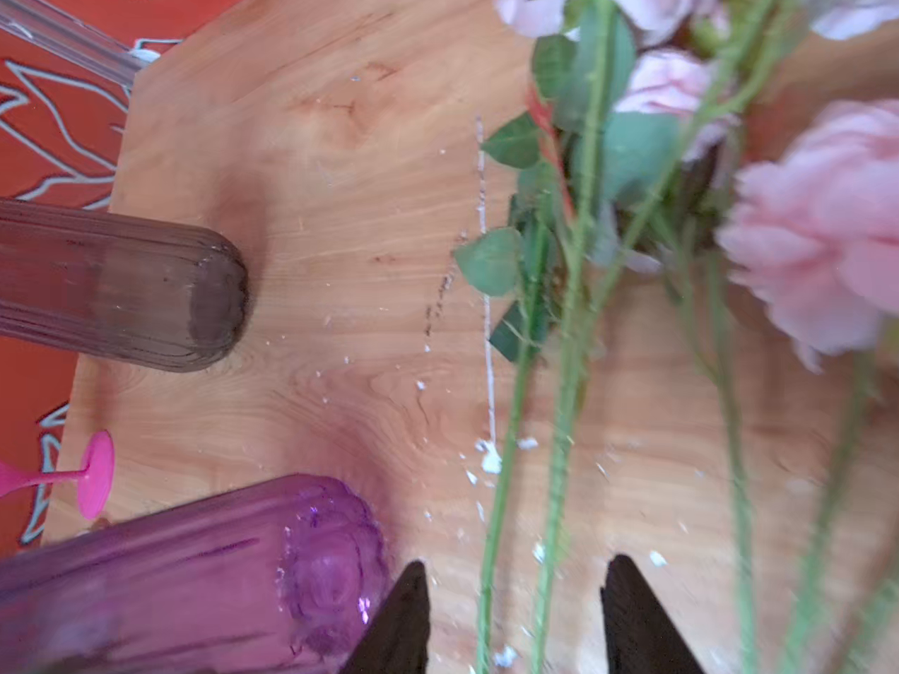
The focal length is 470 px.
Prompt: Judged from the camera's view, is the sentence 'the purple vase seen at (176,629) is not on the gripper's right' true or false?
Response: true

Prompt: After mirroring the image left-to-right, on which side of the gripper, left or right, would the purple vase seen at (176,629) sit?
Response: right

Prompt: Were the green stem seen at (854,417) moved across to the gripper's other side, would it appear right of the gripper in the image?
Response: no

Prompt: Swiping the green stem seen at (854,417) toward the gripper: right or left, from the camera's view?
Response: left

